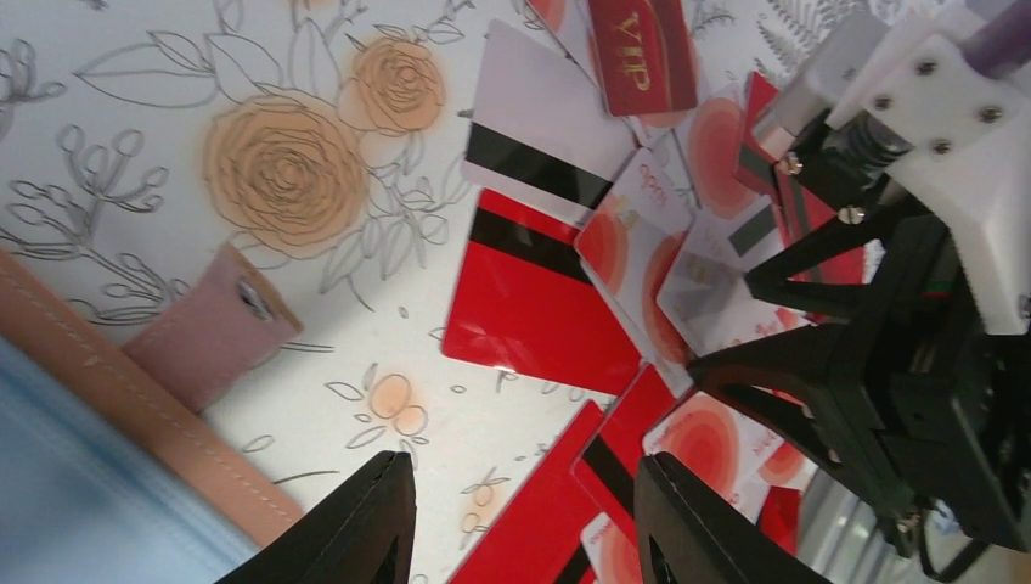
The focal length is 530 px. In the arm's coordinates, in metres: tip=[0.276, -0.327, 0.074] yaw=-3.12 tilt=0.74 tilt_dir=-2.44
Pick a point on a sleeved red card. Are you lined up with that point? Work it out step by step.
Sleeved red card: pixel (535, 327)
Spot straight below the gripper: (392, 414)
Offset right in the image ≈ 0.050 m
Offset up in the image ≈ 0.022 m
Image right, in the arm's axes = (cos(yaw), sin(yaw)) = (cos(-3.12), sin(-3.12)) = (-1.000, -0.022)
Image up, in the arm's axes = (-sin(yaw), cos(yaw)) = (0.022, -1.000)
Move = offset right × image right + offset up × image up = 0.050 × (-1.000, -0.022) + 0.022 × (0.022, -1.000) = (-0.050, -0.023) m
Goal = tip + move = (0.276, -0.327) + (-0.050, -0.023) = (0.226, -0.350) m
Length of the move = √((-0.050)² + (-0.023)²) = 0.055 m
Lined up (within 0.02 m)? 0.055 ≥ 0.02, so no
